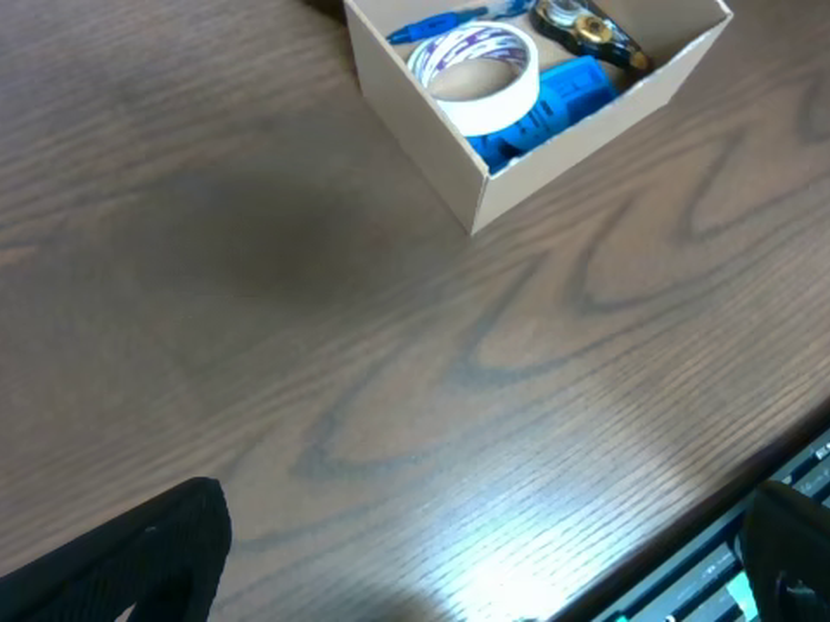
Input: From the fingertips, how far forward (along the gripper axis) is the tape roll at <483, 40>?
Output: ~37.7 cm
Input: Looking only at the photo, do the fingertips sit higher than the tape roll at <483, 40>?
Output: no
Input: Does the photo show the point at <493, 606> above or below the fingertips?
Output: below
